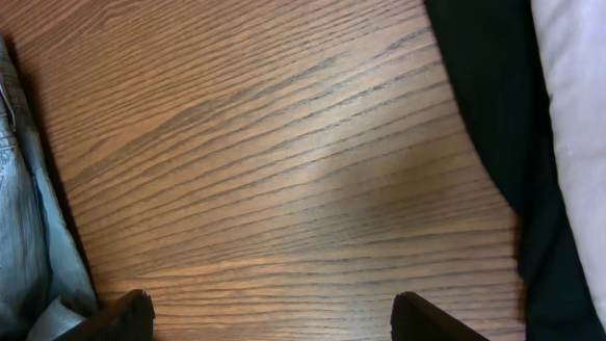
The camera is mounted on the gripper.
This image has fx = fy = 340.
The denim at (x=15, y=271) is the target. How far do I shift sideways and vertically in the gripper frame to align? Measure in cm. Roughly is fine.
left 22 centimetres and down 12 centimetres

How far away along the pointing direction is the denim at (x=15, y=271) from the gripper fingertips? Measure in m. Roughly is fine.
about 0.16 metres

